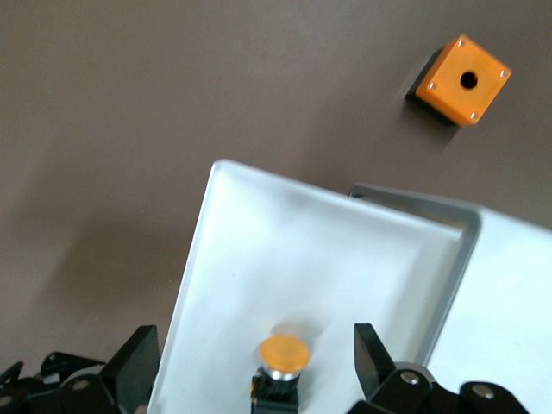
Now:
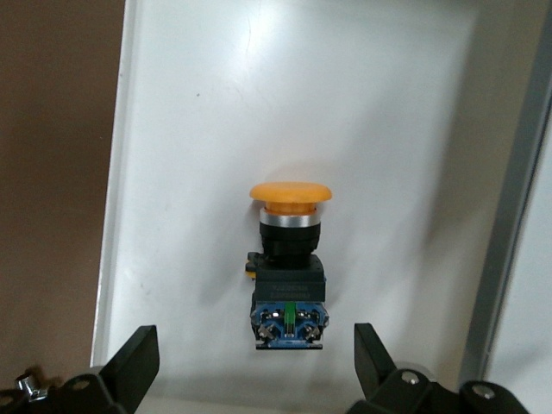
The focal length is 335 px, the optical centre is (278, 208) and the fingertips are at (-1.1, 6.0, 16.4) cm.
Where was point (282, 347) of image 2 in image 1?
out of view
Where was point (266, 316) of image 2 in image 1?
out of view
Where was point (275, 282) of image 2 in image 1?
[267, 408]
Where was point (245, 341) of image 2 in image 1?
out of view
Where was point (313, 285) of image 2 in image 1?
[290, 412]
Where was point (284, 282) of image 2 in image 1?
[273, 408]
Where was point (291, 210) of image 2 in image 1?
[282, 370]
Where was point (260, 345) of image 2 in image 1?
out of view
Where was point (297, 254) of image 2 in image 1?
[282, 393]
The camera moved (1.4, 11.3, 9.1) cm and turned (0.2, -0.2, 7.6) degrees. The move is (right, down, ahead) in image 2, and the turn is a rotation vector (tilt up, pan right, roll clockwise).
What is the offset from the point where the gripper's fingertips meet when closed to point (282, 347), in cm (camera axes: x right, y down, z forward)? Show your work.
Same point in image 1: out of view, so can't triangulate
Depth ≈ 15.5 cm
Right of the camera = (x − centre x) × depth / focal length = (282 − 278) × 15.5 / 335 = 0.2 cm
Down from the camera = (y − centre y) × depth / focal length = (347 − 208) × 15.5 / 335 = 6.4 cm
From the fingertips = (right, down, depth) − fingertips = (0.2, 6.4, 15.5) − (-1.1, 6.0, 16.4) = (1.3, 0.4, -0.9) cm
Would the fingertips close on that exact spot? yes
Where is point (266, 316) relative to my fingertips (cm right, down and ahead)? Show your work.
Same point in image 1: out of view, so can't triangulate
Depth ≈ 15.3 cm
Right of the camera = (x − centre x) × depth / focal length = (266 − 278) × 15.3 / 335 = -0.5 cm
Down from the camera = (y − centre y) × depth / focal length = (316 − 208) × 15.3 / 335 = 4.9 cm
From the fingertips = (right, down, depth) − fingertips = (-0.5, 4.9, 15.3) − (-1.1, 6.0, 16.4) = (0.6, -1.1, -1.1) cm
Would the fingertips close on that exact spot? maybe
